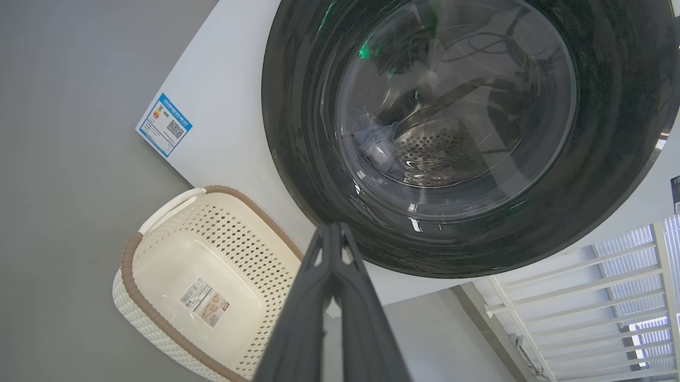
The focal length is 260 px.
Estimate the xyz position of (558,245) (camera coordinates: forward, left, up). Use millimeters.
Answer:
(333, -290, -79)

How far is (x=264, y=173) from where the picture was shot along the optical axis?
1.439 feet

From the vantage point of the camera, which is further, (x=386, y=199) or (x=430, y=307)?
(x=430, y=307)

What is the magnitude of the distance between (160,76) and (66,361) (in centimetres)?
52.5

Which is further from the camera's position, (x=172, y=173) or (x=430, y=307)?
(x=430, y=307)

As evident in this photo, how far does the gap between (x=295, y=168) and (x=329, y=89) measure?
0.119m

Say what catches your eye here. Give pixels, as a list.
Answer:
- clothes (380,151)

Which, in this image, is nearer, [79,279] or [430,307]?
[79,279]

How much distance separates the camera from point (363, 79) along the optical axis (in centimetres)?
34.3

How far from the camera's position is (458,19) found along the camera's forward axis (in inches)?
11.18

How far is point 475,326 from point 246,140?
4.894 feet

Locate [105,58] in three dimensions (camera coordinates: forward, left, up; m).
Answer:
(0.483, 0.451, 0.247)

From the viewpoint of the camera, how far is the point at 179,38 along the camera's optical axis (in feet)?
2.039

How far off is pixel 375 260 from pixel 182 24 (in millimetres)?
738

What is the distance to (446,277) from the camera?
0.403 metres

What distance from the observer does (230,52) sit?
34.5cm

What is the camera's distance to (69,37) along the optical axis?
0.444 metres

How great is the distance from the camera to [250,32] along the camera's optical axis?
12.81 inches
